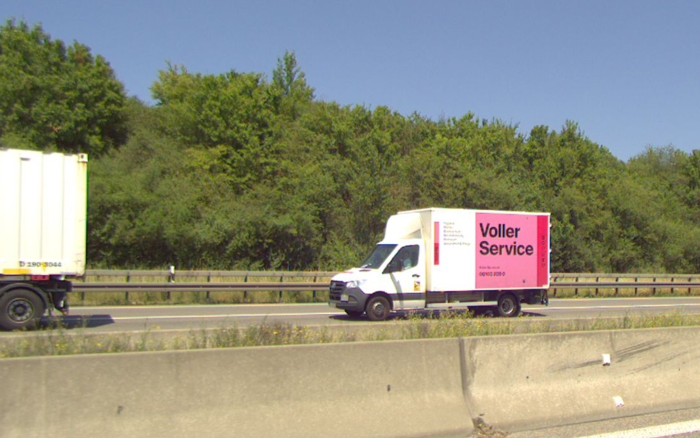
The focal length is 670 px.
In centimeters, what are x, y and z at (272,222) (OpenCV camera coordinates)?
(-388, 19, 3594)

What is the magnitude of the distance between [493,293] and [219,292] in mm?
12777

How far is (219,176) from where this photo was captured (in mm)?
37850

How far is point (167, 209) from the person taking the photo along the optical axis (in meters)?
35.5

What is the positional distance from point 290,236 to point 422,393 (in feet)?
102

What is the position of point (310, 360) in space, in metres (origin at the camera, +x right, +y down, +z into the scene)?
(-0.30, 1.08, 5.40)

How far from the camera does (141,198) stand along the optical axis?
113ft

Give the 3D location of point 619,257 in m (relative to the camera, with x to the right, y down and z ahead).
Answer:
(19.34, 2.61, 46.16)

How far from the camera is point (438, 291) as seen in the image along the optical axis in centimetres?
1991

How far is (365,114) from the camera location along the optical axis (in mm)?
44939

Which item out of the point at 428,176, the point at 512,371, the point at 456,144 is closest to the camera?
the point at 512,371

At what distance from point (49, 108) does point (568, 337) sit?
130ft

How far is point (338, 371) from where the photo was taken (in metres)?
5.44

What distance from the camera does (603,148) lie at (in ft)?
202

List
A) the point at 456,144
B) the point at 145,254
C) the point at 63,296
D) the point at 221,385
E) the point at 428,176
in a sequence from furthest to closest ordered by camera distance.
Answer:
the point at 456,144 > the point at 428,176 > the point at 145,254 > the point at 63,296 > the point at 221,385

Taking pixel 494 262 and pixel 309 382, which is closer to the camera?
pixel 309 382

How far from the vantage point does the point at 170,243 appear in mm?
34500

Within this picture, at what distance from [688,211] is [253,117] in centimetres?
3880

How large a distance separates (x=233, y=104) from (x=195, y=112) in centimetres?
220

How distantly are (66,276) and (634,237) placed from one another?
41.8m

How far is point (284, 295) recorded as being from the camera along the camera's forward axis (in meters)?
26.2

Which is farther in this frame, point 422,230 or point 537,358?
point 422,230

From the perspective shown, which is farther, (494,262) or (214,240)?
(214,240)
